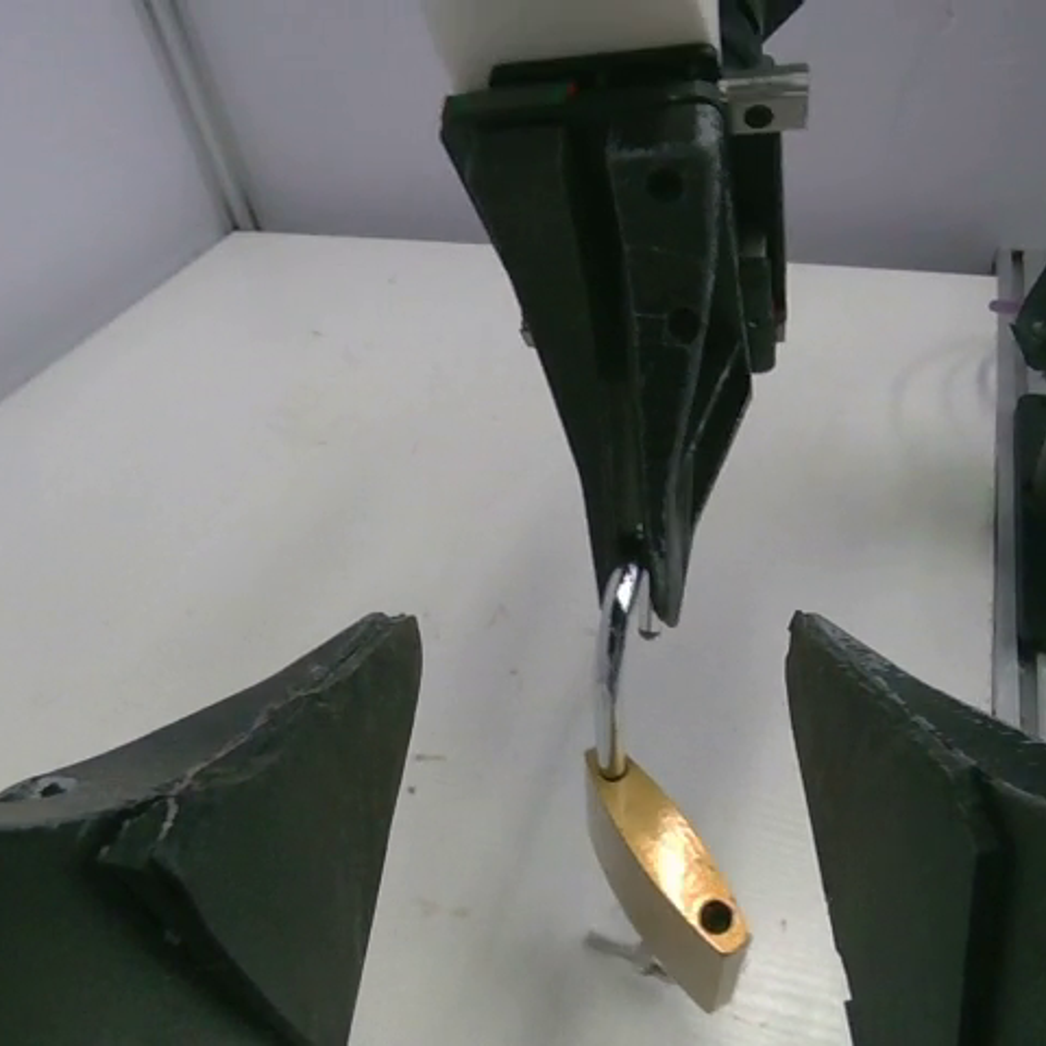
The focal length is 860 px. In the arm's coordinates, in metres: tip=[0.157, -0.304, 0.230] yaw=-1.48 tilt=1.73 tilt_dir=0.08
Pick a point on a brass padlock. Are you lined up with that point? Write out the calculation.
Brass padlock: at (665, 874)
Spot straight below the gripper: (639, 912)
Error right in the image ≈ 0.007 m
Error up in the image ≈ 0.004 m
Image right, in the arm's axes = (cos(yaw), sin(yaw)) = (cos(-1.48), sin(-1.48)) = (0.091, -0.996)
Image up, in the arm's axes = (-sin(yaw), cos(yaw)) = (0.996, 0.091)
Move = error right · image right + error up · image up = 0.007 · (0.091, -0.996) + 0.004 · (0.996, 0.091) = (0.005, -0.007) m
Goal = tip + move = (0.157, -0.304) + (0.005, -0.007) = (0.162, -0.311) m
Length of the move = √(0.005² + (-0.007)²) = 0.009 m
Lined up (within 0.02 m)? 0.009 < 0.02, so yes
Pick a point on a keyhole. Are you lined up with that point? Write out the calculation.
Keyhole: at (709, 918)
Spot straight below the gripper: (639, 912)
Error right in the image ≈ 0.018 m
Error up in the image ≈ -0.003 m
Image right, in the arm's axes = (cos(yaw), sin(yaw)) = (cos(-1.48), sin(-1.48)) = (0.091, -0.996)
Image up, in the arm's axes = (-sin(yaw), cos(yaw)) = (0.996, 0.091)
Move = error right · image right + error up · image up = 0.018 · (0.091, -0.996) + (-0.003) · (0.996, 0.091) = (-0.001, -0.018) m
Goal = tip + move = (0.157, -0.304) + (-0.001, -0.018) = (0.156, -0.322) m
Length of the move = √((-0.001)² + (-0.018)²) = 0.018 m
Lined up (within 0.02 m)? 0.018 < 0.02, so yes
